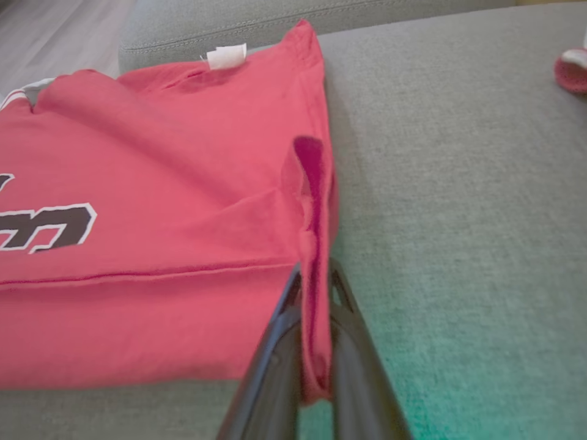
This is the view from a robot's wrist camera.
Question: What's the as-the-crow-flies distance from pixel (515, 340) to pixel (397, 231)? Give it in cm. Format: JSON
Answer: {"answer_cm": 5.8}

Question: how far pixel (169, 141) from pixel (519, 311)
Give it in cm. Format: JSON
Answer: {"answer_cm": 18.2}

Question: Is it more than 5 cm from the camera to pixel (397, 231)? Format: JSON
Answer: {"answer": true}

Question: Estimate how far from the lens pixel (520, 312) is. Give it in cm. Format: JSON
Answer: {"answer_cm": 9.9}

